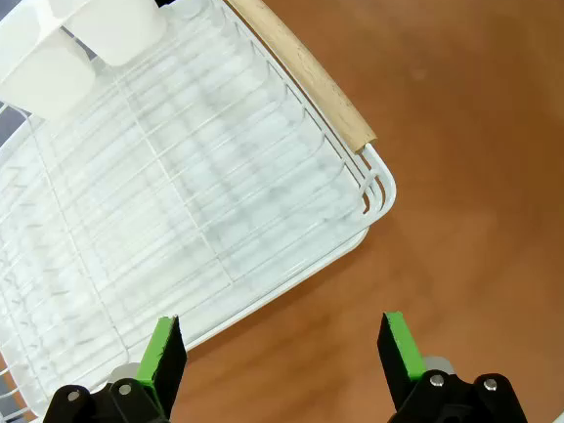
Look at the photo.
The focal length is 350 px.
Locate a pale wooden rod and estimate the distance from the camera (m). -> column 298, row 68, 0.166 meters
